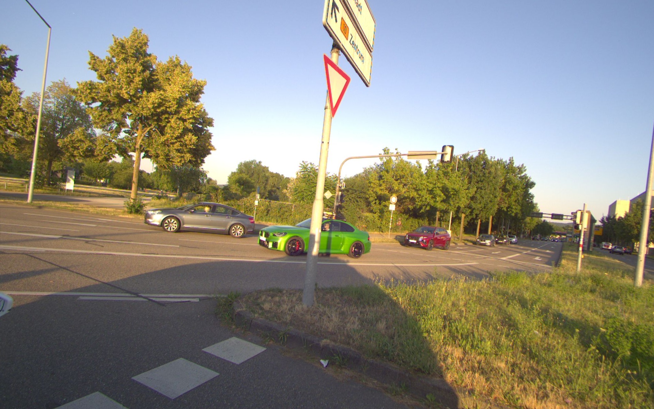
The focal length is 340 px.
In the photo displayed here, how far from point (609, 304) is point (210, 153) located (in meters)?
23.0

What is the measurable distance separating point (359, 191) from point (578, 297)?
24.7 meters

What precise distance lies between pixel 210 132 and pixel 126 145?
498 cm

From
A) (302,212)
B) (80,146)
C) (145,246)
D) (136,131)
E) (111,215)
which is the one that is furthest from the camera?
(302,212)

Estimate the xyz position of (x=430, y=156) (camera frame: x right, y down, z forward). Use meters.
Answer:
(5.84, -3.15, 19.21)

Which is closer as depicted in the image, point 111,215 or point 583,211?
point 583,211

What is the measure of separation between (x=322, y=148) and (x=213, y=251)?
7101 mm

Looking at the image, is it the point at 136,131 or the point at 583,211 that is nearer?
the point at 583,211

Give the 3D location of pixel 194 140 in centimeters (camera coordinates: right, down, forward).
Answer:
(-772, -403, 1931)

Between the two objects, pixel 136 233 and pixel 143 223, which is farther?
pixel 143 223

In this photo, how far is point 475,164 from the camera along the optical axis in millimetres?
39456

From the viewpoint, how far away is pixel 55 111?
2685 cm

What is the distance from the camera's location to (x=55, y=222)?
12757mm

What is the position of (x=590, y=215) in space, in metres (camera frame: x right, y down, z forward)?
(13.25, 0.07, 17.00)

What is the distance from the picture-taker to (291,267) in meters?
9.26

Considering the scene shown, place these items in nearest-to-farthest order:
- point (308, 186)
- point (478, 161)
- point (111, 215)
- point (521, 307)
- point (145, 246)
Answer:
point (521, 307)
point (145, 246)
point (111, 215)
point (308, 186)
point (478, 161)

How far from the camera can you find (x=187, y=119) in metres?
18.7

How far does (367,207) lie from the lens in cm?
3955

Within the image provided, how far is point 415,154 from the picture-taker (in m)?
19.5

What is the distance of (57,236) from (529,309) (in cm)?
1189

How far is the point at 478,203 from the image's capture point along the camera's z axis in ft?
131

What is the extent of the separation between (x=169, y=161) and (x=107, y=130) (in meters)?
4.17

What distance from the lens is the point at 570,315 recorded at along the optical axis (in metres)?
5.82
